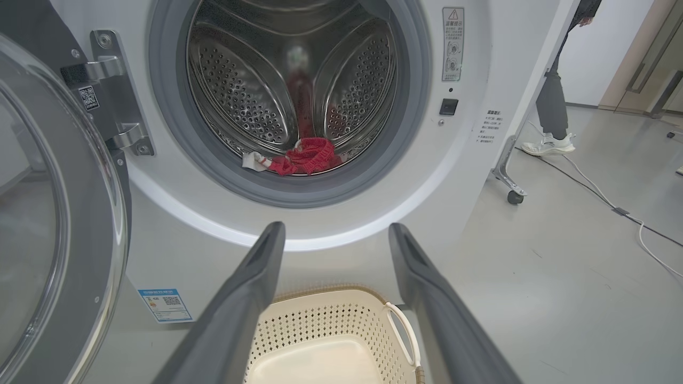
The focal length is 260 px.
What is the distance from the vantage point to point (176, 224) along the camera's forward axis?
14.07 inches

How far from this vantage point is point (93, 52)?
0.242 m

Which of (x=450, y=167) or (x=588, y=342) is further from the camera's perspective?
(x=588, y=342)

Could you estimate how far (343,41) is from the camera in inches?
22.12

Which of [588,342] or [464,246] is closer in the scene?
[588,342]

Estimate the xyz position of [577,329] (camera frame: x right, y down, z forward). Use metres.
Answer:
(0.560, 0.286, 0.593)

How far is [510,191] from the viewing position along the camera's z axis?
3.357ft

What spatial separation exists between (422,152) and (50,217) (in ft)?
1.289

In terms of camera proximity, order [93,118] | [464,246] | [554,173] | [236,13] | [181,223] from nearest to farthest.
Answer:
1. [93,118]
2. [181,223]
3. [236,13]
4. [464,246]
5. [554,173]

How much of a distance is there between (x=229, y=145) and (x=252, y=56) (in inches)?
12.33

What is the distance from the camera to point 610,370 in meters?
0.518

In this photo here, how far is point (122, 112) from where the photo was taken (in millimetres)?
274

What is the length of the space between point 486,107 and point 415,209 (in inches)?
6.58

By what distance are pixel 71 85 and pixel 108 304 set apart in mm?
187

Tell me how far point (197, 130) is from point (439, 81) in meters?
0.301

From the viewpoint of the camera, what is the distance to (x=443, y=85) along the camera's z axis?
1.029ft

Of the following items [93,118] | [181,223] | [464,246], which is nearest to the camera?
[93,118]

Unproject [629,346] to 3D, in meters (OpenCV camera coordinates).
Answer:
(0.671, 0.320, 0.563)

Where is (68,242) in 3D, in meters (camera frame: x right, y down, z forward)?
(-0.221, 0.028, 0.203)

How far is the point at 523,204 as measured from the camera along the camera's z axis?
102.6cm

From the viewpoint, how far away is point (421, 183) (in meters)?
0.395

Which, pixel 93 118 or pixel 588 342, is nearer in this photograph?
pixel 93 118

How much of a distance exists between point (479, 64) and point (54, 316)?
473mm
